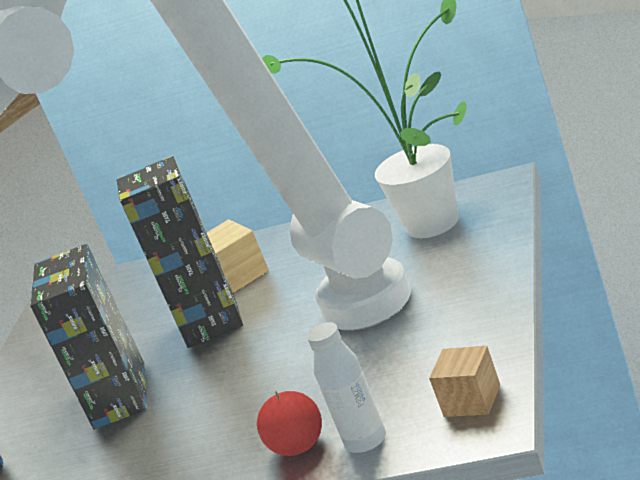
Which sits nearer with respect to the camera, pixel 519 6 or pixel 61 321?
pixel 61 321

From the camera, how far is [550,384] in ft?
7.39

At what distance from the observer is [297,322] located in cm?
161.4

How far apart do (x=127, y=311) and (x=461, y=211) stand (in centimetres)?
44.2

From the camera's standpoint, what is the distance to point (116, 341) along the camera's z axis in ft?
5.03

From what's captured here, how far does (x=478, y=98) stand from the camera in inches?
79.63

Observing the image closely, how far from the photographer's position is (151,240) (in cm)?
158.5

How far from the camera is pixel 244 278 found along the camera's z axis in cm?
173.2

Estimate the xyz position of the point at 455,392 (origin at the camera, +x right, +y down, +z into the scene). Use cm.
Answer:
(12.9, 14.5, 133.6)

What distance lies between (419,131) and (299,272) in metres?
0.25

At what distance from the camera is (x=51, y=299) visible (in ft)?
4.88

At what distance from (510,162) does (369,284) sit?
58.7 centimetres

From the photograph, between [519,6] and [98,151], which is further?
[98,151]

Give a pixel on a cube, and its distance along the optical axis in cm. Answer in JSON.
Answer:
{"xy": [237, 254], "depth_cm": 171.9}

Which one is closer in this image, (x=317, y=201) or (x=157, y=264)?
(x=317, y=201)

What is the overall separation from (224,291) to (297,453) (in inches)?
12.18

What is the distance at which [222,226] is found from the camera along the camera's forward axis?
1.76 meters

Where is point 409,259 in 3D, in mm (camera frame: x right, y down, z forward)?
(105, 23, 1653)
